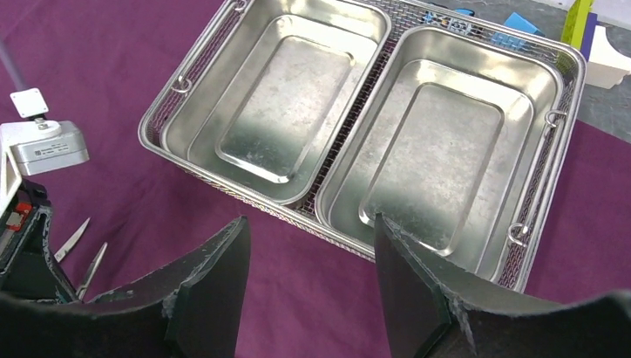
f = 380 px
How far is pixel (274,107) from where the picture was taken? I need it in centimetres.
41.3 centimetres

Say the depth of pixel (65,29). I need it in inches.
19.5 inches

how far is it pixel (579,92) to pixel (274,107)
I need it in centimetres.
28.5 centimetres

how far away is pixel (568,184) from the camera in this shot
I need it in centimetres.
36.0 centimetres

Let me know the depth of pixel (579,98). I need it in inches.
12.4 inches

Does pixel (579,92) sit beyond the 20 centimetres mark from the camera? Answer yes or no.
yes

